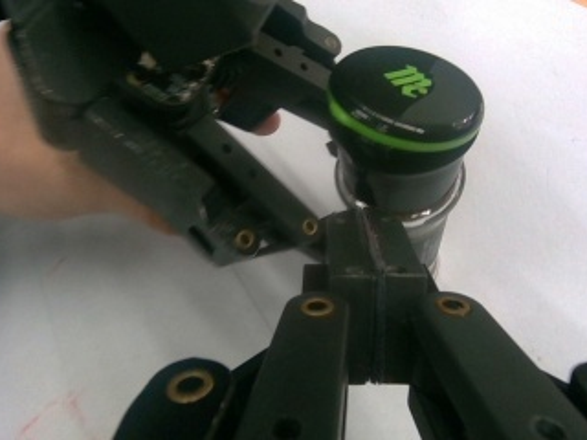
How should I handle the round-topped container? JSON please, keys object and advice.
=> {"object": "round-topped container", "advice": "Grip it around the sides, keep it upright and don't squeeze hard."}
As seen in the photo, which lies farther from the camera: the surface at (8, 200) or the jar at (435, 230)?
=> The surface at (8, 200)
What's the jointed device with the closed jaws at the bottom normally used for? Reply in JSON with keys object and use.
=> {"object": "gripper", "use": "grasping and holding objects"}
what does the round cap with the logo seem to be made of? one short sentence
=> It looks like glossy plastic.
